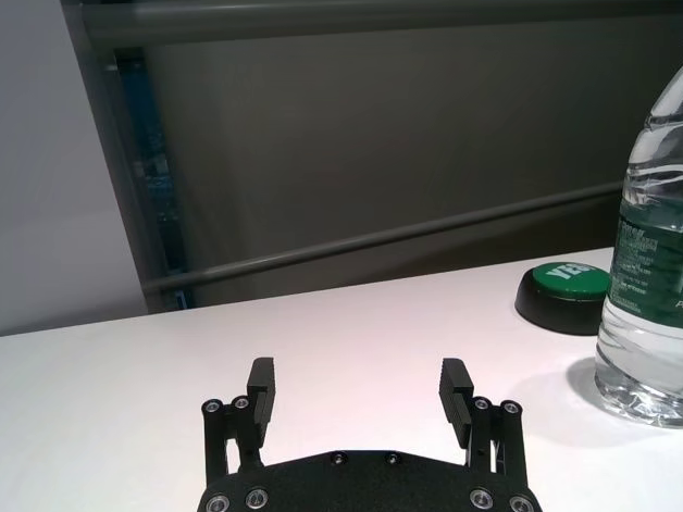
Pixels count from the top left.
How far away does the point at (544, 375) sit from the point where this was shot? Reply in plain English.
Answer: Estimated at 314 millimeters.
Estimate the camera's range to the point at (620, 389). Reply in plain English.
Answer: The camera is 269 millimeters from the point at (620, 389).
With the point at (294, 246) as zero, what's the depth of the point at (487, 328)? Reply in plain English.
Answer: -555 millimeters, approximately.
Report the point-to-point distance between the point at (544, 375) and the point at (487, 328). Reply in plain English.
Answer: Around 73 millimeters, point to point.
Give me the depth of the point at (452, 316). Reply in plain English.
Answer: It's about 403 millimeters away.
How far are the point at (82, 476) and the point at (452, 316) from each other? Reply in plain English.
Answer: Just about 312 millimeters.
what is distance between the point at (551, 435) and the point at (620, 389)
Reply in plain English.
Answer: My estimate is 54 millimeters.
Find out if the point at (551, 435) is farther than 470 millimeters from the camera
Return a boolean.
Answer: false
